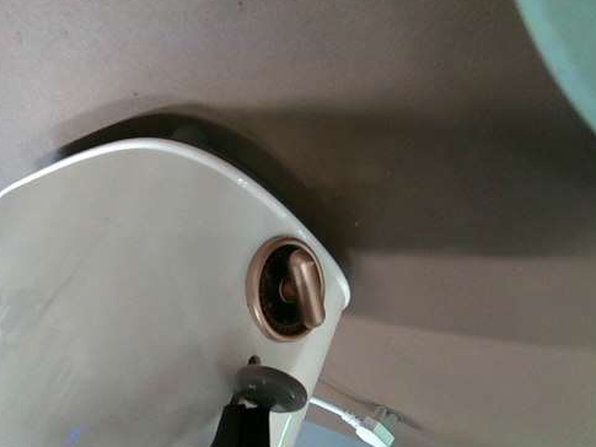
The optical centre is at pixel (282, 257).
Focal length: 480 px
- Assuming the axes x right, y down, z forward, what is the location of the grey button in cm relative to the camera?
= -0.3, 3.9, 14.2
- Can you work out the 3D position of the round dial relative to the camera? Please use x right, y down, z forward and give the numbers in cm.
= 0.2, 1.1, 17.9
